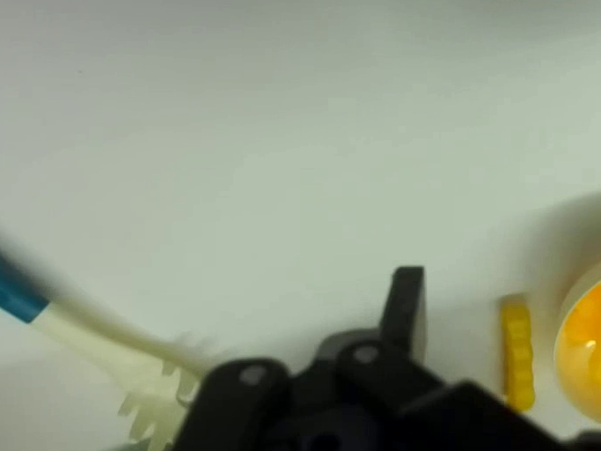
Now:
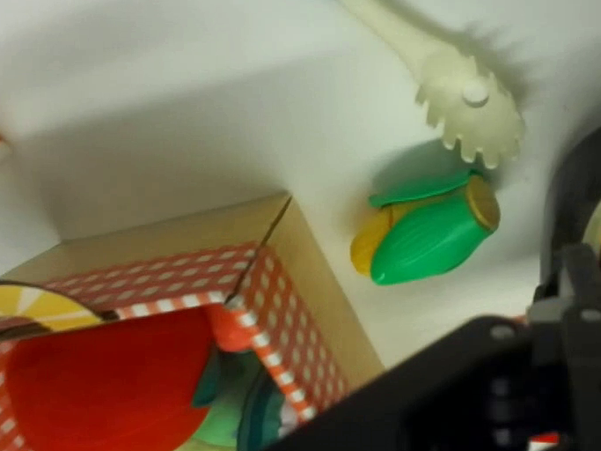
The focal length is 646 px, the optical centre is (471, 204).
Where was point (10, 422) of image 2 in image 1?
out of view
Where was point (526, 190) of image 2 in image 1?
out of view
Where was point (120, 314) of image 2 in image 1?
out of view
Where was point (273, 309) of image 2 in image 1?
out of view
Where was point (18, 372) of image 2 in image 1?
out of view
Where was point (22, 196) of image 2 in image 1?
out of view
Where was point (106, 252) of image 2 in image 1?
out of view
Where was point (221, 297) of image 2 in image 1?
out of view
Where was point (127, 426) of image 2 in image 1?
out of view
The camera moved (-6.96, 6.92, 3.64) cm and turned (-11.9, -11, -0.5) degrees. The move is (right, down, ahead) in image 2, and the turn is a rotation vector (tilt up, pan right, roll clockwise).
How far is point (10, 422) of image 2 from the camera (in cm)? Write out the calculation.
Match in image 1: out of view, so can't triangulate
Estimated depth ≈ 32.5 cm
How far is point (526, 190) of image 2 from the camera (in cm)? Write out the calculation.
Match in image 1: out of view, so can't triangulate
Estimated depth ≈ 31.3 cm
